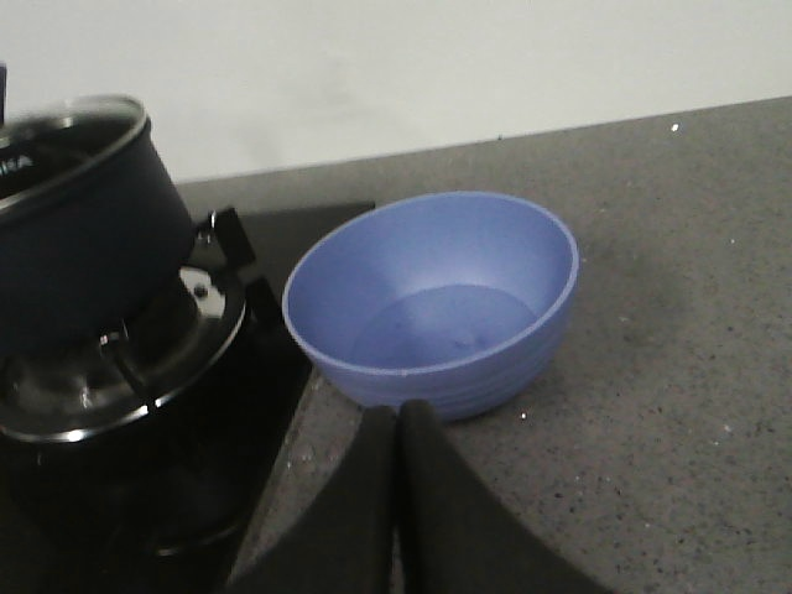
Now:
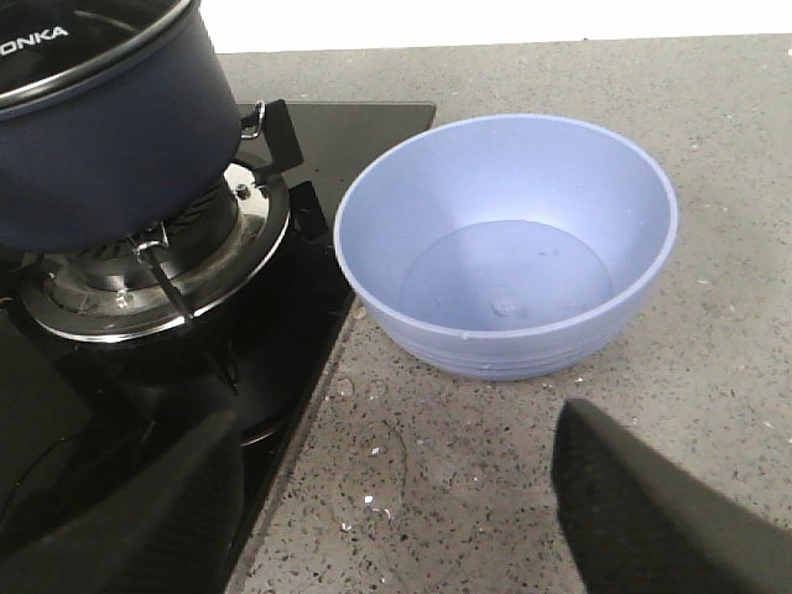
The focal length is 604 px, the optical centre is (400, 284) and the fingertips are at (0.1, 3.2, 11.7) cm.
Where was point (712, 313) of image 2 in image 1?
[634, 344]
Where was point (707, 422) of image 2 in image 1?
[640, 438]
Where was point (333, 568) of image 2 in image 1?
out of view
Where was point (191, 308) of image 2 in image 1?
[153, 397]
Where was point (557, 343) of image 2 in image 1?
[488, 371]
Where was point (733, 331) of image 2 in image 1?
[654, 356]
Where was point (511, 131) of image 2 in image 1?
[435, 208]
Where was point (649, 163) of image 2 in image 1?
[550, 219]
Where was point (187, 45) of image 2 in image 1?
[138, 166]
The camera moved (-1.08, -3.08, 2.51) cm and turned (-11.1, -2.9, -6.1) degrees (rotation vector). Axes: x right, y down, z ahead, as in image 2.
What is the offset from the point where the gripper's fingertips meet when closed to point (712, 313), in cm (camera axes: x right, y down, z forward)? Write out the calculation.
Match in image 1: (634, 344)
Lens distortion: small
Corrected for the turn = (634, 344) rotated by (11.1, 2.9, 6.1) degrees = (667, 253)
Parallax in y = 253 - 313 = -60 px
Pixels from centre = 253 - 284 = -31 px
Depth = (focal length * move down - pixels from centre * move ahead) / parallax = (604 * (-3.08) - (-31) * 2.51) / (-60) = (-1860.32 - (-77.81)) / (-60) = -1782.51 / (-60) = 29.7 cm
Right of the camera ≈ 15.1 cm
Down from the camera ≈ 1.4 cm
From the fingertips = (right, down, depth) - fingertips = (15.1, 1.4, 29.7) - (0.1, 3.2, 11.7) = (15.0, -1.8, 18.0) cm
Between the fingers? no
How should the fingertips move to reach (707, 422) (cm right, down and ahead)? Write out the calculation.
Match in image 1: (640, 438)
Lens distortion: small
Corrected for the turn = (640, 438) rotated by (11.1, 2.9, 6.1) degrees = (656, 346)
Parallax in y = 346 - 422 = -76 px
Pixels from centre = 346 - 284 = 62 px
Depth = (focal length * move down - pixels from centre * move ahead) / parallax = (604 * (-3.08) - 62 * 2.51) / (-76) = (-1860.32 - 155.62) / (-76) = -2015.94 / (-76) = 26.5 cm
Right of the camera ≈ 13.3 cm
Down from the camera ≈ 6.0 cm
From the fingertips = (right, down, depth) - fingertips = (13.3, 6.0, 26.5) - (0.1, 3.2, 11.7) = (13.2, 2.8, 14.8) cm
Between the fingers? no
